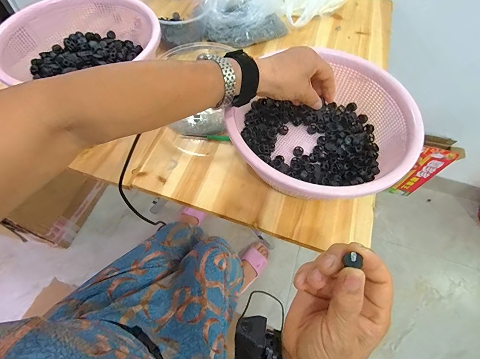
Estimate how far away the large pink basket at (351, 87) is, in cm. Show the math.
Edges: (261, 179), (400, 83)
Real size: about 26.8 cm
Apparent size = sqrt((400 - 261)^2 + (179 - 83)^2) = 169 px
Focal length: about 270 px
Distance from the camera = focal length * real size / apparent size = 270 * 26.8 / 169 = 42.8 cm
